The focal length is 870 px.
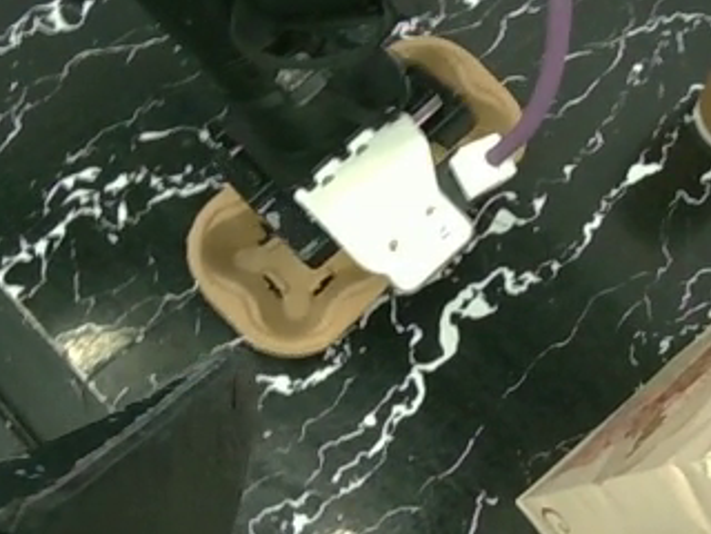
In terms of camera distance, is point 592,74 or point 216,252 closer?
point 216,252

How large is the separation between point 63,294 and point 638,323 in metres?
0.355

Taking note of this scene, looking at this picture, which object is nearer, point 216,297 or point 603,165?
point 216,297

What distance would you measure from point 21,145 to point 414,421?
29.5 centimetres

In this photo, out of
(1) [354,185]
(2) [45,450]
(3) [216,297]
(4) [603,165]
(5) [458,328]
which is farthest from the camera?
(4) [603,165]

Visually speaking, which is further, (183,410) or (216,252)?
(216,252)

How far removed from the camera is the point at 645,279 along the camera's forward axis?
0.564 meters

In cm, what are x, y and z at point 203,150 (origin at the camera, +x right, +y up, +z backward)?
(-9.5, 7.5, -57.9)

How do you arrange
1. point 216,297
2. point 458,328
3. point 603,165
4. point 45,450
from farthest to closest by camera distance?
point 603,165
point 458,328
point 216,297
point 45,450

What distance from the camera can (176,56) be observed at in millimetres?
599

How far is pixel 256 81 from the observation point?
36.8cm

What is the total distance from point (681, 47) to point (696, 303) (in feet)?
0.664

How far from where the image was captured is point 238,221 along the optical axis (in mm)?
529

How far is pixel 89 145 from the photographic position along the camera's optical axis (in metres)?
0.576

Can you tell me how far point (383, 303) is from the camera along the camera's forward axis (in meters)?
0.551

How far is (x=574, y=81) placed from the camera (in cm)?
61.1

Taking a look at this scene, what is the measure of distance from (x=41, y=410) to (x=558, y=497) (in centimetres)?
29.3

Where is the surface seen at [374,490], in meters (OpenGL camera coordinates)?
(0.012, -0.130, -0.515)

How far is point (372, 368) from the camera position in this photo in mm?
538

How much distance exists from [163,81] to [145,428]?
0.511 meters

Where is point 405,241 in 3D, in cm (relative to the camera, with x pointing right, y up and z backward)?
(2.1, 1.0, -35.6)

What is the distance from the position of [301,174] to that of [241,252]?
15.8 centimetres

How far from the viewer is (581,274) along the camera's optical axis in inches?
22.18
